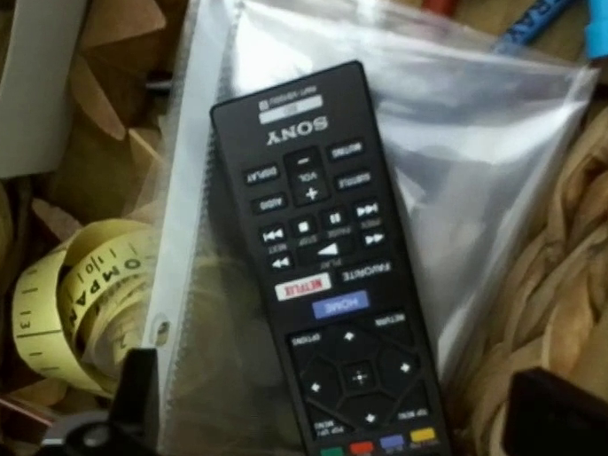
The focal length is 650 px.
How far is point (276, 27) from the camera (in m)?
0.192
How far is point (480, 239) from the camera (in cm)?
19.6
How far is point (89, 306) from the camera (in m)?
0.189
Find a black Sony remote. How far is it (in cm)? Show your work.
Location: (341, 272)
Opposite edges: (265, 303), (411, 268)
Apparent size = sqrt((411 - 265)**2 + (303 - 268)**2) = 150 px
Real size ~ 4.2 cm
Distance from the camera = focal length * real size / apparent size = 650 * 4.2 / 150 = 18.2 cm
